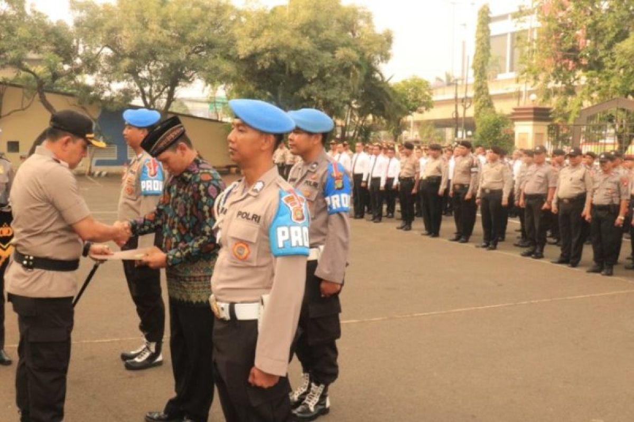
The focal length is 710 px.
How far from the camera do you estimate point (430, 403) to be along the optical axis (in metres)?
4.80

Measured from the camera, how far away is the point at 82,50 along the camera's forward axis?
28031mm

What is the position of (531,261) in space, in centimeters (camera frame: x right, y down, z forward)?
(332, 78, 1091)

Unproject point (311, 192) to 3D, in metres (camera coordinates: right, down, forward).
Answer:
(-0.04, -0.12, 4.56)

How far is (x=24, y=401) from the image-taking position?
414 cm

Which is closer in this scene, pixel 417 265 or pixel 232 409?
pixel 232 409

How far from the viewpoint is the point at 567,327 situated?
686cm

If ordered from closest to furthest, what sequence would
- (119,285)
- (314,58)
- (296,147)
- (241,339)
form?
1. (241,339)
2. (296,147)
3. (119,285)
4. (314,58)

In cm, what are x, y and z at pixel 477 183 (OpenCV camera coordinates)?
(295, -51, 1296)

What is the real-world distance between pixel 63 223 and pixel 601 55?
62.3ft

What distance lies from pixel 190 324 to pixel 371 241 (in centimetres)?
901

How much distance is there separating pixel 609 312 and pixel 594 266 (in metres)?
2.72

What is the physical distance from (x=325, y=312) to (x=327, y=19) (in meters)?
25.3

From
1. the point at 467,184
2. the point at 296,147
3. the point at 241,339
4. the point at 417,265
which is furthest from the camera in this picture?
the point at 467,184

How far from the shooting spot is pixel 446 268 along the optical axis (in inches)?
394

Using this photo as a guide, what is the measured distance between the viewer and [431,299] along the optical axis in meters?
7.89

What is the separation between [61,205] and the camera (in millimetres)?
3693

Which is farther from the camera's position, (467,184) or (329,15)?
(329,15)

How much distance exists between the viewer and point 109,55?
2836cm

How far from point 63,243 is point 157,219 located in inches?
26.0

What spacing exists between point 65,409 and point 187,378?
3.40ft

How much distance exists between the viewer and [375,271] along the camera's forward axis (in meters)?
9.59

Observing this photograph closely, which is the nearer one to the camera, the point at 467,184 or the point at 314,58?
the point at 467,184
